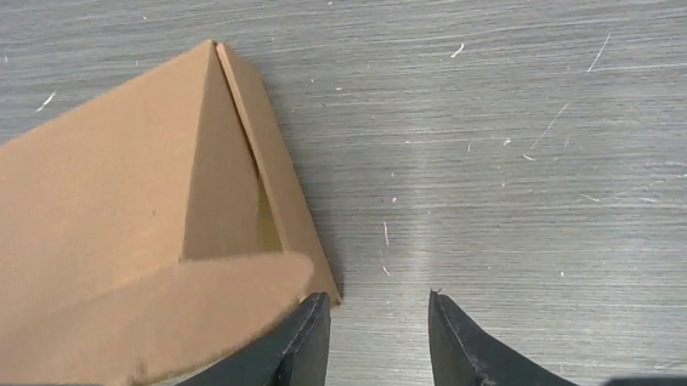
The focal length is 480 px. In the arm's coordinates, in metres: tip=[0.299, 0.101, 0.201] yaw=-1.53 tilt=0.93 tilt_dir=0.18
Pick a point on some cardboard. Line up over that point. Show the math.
Cardboard: pixel (160, 243)
Going straight down, the gripper lands at: (431, 280)
Offset right in the picture ≈ -0.095 m
Offset up in the picture ≈ 0.020 m
Picture right, in the arm's axes = (cos(yaw), sin(yaw)) = (cos(-1.53), sin(-1.53)) = (0.041, -0.999)
Picture up, in the arm's axes = (-sin(yaw), cos(yaw)) = (0.999, 0.041)
Move = offset right × picture right + offset up × picture up = -0.095 × (0.041, -0.999) + 0.020 × (0.999, 0.041) = (0.016, 0.096) m
Target = tip + move = (0.299, 0.101) + (0.016, 0.096) = (0.315, 0.197) m
Length of the move = √(0.016² + 0.096²) = 0.097 m
Already lined up (within 0.02 m)? 0.097 ≥ 0.02, so no
